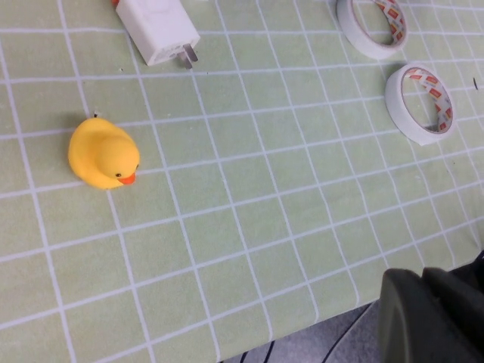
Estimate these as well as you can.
**Question:** Would lifting the yellow rubber duck straight up in the picture leave it on the right side of the image?
**Answer:** No

**Question:** The yellow rubber duck sits toward which compass direction, west or east, if this photo was taken with the camera level and looking north?
**Answer:** West

